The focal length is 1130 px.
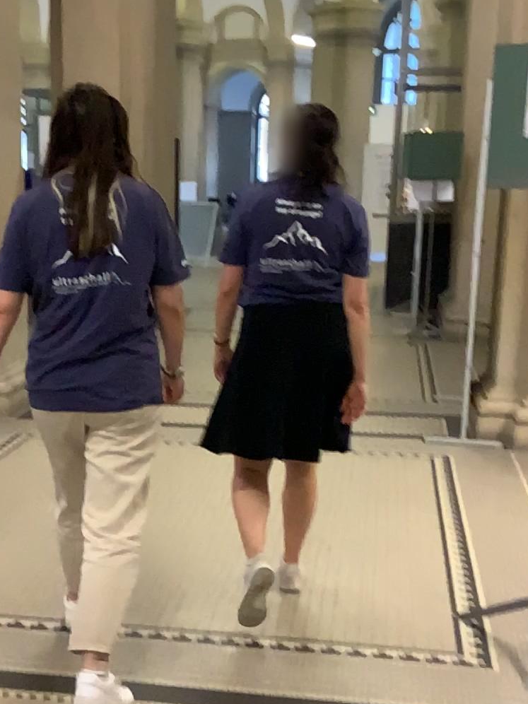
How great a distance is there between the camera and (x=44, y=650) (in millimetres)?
3411

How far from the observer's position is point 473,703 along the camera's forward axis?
3.14 m

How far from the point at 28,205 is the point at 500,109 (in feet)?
4.71

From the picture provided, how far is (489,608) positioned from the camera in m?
3.78

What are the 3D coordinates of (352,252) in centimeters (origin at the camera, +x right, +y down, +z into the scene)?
(28, -31, 363)

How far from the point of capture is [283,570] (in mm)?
4010

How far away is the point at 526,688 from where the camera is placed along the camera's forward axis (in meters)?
3.25

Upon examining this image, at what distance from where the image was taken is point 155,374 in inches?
121

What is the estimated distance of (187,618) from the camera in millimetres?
3697

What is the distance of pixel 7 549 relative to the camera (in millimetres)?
4208

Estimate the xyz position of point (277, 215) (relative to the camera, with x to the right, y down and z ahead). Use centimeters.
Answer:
(4, -43, 365)

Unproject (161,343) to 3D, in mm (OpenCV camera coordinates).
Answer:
(-283, -24, 3103)

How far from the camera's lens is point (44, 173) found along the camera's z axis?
119 inches
